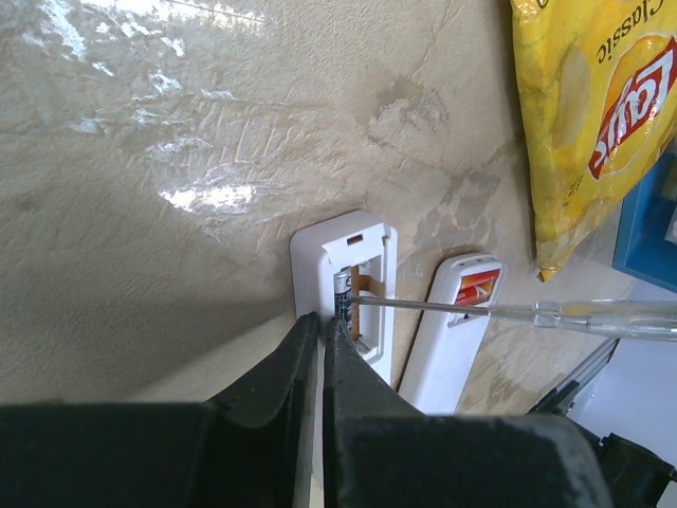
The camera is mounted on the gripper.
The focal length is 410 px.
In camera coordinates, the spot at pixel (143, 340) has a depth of 12.2 cm.
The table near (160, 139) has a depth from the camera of 10.3 cm.
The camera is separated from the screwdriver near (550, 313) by 14.3 cm.
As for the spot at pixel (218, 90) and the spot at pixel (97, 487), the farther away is the spot at pixel (218, 90).
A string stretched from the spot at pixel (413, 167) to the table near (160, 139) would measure 10.2 cm.
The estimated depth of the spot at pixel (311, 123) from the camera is 13.0 cm.
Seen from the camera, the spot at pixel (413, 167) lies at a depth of 17.2 cm.
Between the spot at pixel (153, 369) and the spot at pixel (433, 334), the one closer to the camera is the spot at pixel (153, 369).
